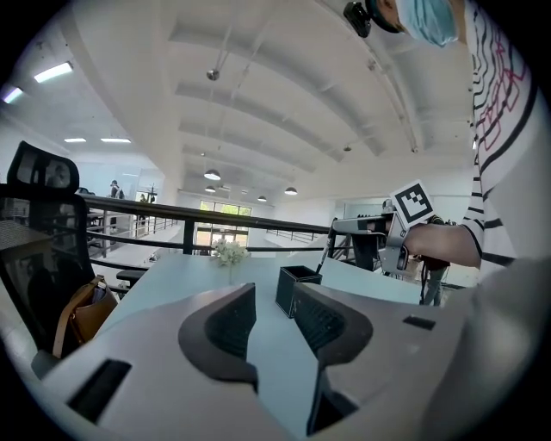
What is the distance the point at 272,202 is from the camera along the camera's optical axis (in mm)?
7079

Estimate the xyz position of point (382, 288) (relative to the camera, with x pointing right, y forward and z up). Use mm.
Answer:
(514, 477, -330)

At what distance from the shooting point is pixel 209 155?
4545 millimetres

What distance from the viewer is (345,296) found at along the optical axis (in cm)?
6.7

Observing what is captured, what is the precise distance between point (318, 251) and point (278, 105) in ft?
11.383

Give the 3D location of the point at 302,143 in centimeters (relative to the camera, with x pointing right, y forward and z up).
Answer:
(91.1, 398.0, 261.3)

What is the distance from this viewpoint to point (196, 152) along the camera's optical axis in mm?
4306

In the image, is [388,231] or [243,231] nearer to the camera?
[388,231]

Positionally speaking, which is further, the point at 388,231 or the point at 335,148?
the point at 335,148

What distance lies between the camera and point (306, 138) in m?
3.581

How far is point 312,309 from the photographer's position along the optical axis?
75 mm

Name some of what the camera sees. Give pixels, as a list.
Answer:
- holder [300, 274]
- pen [325, 252]

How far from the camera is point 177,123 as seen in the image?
2819 millimetres

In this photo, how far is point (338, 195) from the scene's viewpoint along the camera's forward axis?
469.8cm

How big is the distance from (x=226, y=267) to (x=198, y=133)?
472.0cm

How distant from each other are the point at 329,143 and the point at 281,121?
172.1 centimetres

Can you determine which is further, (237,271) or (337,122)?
(337,122)

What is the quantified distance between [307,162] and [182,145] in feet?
16.332
